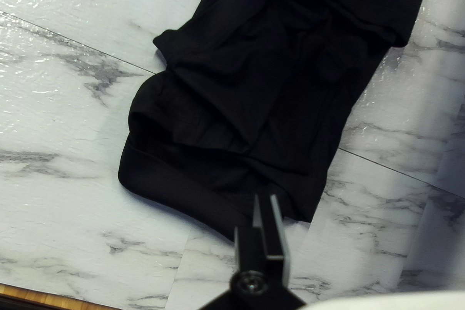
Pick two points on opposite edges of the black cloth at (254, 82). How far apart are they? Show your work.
Actual size ≈ 24.3 cm
Opposite edges: (158, 36), (343, 124)
Apparent size = √((343 − 158)² + (124 − 36)²) = 205 px
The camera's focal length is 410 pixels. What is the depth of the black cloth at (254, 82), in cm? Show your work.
Distance = focal length × actual size / apparent size = 410 × 24.3 / 205 = 48.6 cm
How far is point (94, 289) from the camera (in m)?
0.465
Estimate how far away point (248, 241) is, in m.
0.126
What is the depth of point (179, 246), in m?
0.485
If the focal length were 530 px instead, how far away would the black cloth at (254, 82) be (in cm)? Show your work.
Distance = focal length × actual size / apparent size = 530 × 24.3 / 205 = 62.8 cm
